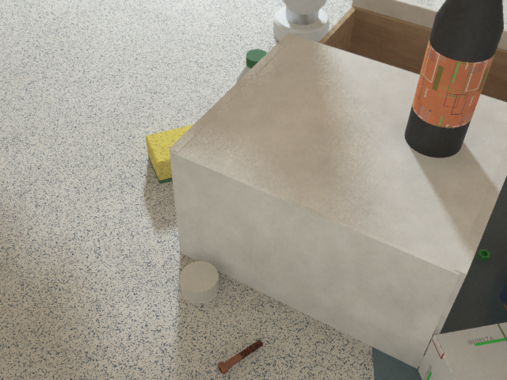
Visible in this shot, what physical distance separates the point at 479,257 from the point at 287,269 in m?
0.26

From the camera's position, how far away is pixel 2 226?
2.470 feet

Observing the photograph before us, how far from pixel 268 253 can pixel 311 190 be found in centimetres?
9.8

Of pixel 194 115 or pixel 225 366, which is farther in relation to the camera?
pixel 194 115

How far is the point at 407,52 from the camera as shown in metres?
0.90

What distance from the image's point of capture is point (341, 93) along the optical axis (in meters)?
0.69

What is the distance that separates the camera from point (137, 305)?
2.215 ft

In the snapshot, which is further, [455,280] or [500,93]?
[500,93]

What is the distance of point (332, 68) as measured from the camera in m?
0.72

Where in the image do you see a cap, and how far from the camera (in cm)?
[199, 282], 67.2 cm

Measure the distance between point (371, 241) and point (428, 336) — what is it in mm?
123

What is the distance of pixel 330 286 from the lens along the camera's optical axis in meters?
0.61

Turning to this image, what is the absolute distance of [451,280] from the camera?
517 millimetres

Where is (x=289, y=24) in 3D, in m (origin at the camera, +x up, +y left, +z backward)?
(0.289, -0.063, -1.042)

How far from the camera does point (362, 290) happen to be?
1.939 feet

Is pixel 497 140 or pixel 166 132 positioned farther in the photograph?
pixel 166 132

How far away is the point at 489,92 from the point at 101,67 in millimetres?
617

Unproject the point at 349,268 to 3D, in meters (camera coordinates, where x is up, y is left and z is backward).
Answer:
(-0.077, -0.093, -0.579)
